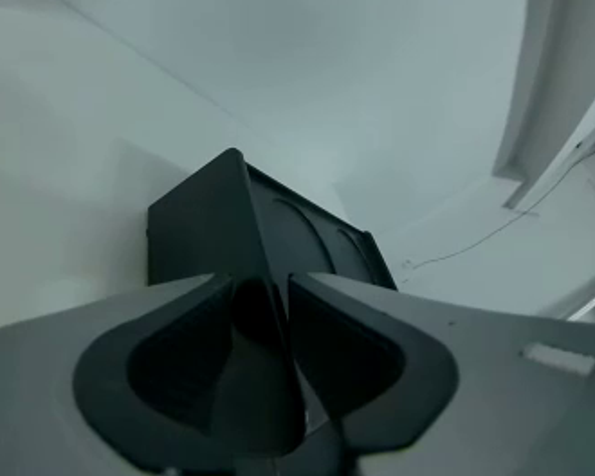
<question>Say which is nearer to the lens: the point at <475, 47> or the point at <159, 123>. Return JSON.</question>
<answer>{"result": "point at <159, 123>"}</answer>
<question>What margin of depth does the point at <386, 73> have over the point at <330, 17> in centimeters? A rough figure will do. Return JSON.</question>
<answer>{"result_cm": 12}</answer>
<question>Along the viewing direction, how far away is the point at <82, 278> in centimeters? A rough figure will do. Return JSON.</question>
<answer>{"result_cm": 11}</answer>
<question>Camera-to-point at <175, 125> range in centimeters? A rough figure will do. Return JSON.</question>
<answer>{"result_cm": 22}</answer>
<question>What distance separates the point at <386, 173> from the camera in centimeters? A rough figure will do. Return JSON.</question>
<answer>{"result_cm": 70}</answer>
